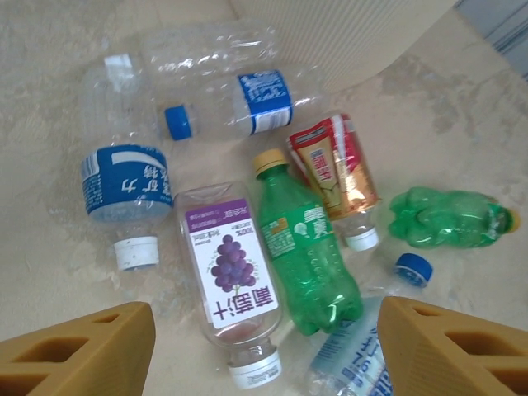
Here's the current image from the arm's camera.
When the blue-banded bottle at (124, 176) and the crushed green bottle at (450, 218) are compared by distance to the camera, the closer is the blue-banded bottle.
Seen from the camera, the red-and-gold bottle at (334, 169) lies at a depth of 28.6 cm.
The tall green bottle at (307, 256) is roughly 5.5 cm across.
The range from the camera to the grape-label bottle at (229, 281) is 25.0 cm.
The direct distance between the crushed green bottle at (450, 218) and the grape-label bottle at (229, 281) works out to 21.5 cm.
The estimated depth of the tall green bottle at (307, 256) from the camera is 25.6 cm.
